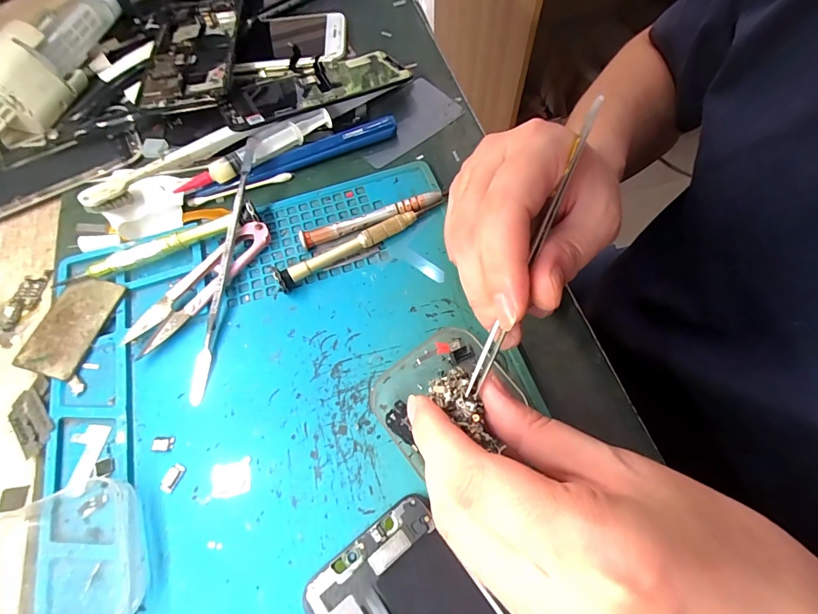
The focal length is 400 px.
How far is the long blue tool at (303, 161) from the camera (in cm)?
28.2
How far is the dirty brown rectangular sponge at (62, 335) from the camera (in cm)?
23.3
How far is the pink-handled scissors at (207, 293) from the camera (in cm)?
24.0
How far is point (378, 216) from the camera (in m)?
0.25
